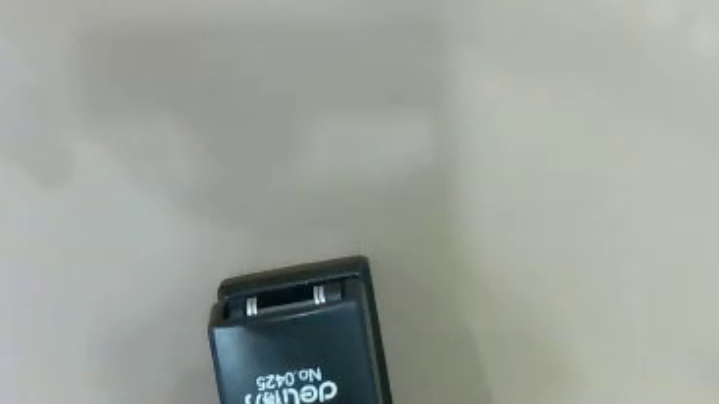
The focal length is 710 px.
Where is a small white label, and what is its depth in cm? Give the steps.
Pixel: (298, 387)
Endpoints: (245, 398), (332, 382)
Apparent span = √((332 - 245)² + (398 - 382)²) = 88 px
Physical span ≈ 1.5 cm
Depth = focal length × physical span / apparent span = 710 × 1.5 / 88 = 12.1 cm
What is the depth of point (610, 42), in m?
0.14
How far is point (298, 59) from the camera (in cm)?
14.3
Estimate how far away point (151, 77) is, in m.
0.14
